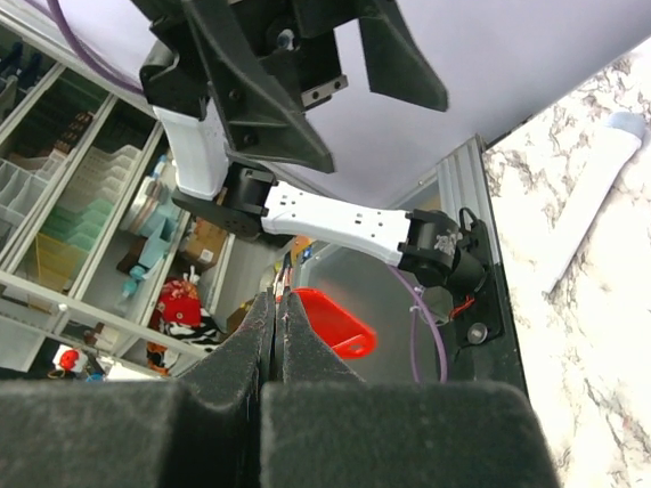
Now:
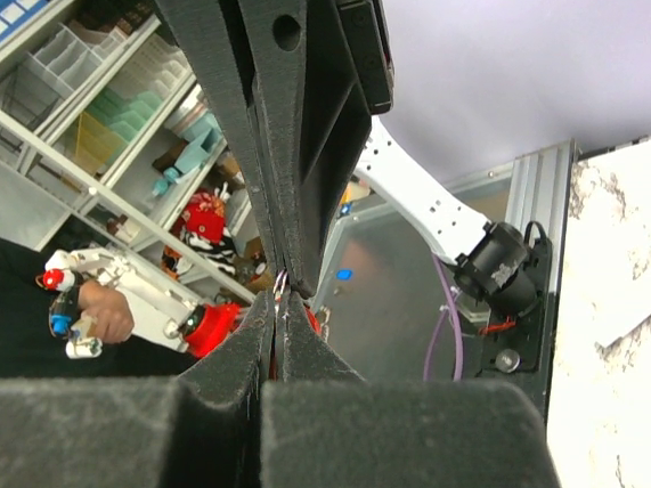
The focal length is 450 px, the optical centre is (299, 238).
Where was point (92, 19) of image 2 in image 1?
[30, 148]
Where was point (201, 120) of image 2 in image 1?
[154, 213]
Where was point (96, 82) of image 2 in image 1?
[45, 203]
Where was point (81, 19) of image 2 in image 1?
[19, 151]
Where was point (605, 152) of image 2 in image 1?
[504, 137]
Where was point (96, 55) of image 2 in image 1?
[40, 178]
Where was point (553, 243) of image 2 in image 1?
[486, 222]
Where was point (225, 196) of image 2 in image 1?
[194, 279]
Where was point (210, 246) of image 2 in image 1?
[192, 331]
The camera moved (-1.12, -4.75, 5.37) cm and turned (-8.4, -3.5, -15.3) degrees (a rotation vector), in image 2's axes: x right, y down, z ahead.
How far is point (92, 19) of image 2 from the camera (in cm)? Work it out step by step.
Match in image 1: (30, 148)
Lens distortion: small
Corrected for the turn = (30, 148) rotated by (8.4, 3.5, 15.3) degrees = (95, 15)
Parallax in y = 15 − 19 = -4 px, too small to triangulate
Depth by eye ≈ 217.0 cm
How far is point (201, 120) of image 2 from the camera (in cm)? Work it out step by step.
Match in image 1: (154, 213)
Lens distortion: small
Corrected for the turn = (154, 213) rotated by (8.4, 3.5, 15.3) degrees = (201, 113)
Parallax in y = 113 − 120 = -7 px, too small to triangulate
Depth by eye ≈ 228.4 cm
